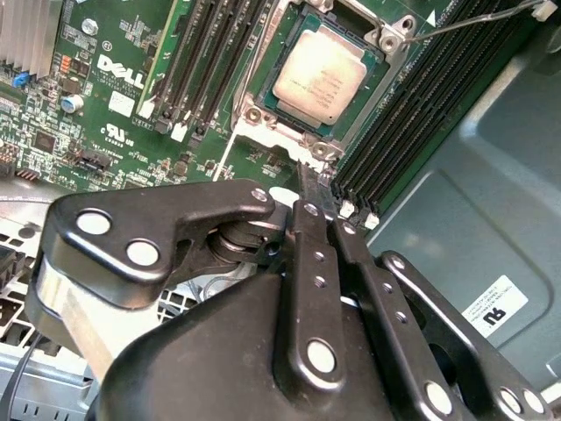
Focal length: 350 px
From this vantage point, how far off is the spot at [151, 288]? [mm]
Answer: 67 mm
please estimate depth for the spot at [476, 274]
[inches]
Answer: 6 in
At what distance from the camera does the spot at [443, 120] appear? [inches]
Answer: 8 in
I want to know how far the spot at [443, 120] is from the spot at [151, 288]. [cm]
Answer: 20 cm
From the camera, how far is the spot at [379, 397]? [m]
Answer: 0.07 m
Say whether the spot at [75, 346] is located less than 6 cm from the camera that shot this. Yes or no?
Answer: no
